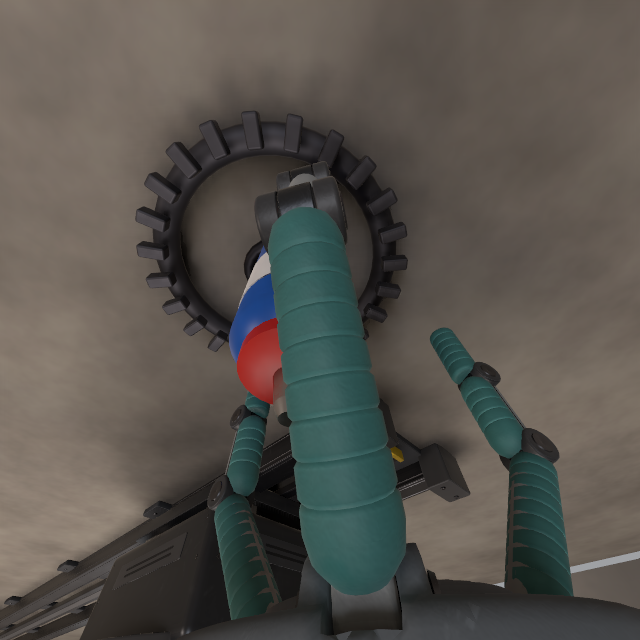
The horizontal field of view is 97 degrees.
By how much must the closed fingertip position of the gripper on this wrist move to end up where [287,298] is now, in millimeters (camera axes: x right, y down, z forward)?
(-18, 2, -127)

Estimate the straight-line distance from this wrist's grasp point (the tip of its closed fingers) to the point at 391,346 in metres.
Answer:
0.185

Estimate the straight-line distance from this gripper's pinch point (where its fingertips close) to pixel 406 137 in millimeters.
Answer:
154

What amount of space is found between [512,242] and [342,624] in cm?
31.8

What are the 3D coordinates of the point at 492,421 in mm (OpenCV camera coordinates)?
(79, 47, 129)

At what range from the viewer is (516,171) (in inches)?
9.23

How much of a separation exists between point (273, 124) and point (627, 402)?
595 mm

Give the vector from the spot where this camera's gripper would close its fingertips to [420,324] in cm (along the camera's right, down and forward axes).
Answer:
(10.4, 1.1, 14.7)

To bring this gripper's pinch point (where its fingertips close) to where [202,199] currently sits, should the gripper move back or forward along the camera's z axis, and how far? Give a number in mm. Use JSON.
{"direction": "forward", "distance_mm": 65}

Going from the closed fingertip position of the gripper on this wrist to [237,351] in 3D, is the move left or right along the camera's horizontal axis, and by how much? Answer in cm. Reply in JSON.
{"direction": "left", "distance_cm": 5.3}

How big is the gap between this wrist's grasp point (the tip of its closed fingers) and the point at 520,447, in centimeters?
11.0

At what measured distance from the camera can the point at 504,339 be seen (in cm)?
33.9

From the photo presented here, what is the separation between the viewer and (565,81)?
0.202 m

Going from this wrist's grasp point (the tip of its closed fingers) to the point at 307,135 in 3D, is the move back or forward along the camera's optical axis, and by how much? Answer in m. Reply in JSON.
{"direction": "forward", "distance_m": 0.025}

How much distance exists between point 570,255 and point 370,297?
0.669ft

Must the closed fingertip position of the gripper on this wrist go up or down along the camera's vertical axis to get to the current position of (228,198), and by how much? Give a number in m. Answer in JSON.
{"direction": "up", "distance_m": 0.099}

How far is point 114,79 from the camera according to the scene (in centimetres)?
19.5

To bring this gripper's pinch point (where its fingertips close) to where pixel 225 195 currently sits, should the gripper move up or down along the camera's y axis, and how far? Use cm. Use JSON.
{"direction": "up", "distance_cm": 10.1}

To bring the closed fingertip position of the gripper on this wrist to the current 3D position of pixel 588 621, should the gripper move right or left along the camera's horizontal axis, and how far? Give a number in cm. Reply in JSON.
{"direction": "right", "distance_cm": 1.9}

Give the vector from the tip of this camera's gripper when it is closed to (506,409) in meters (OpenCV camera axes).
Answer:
(0.075, 0.047, -0.044)
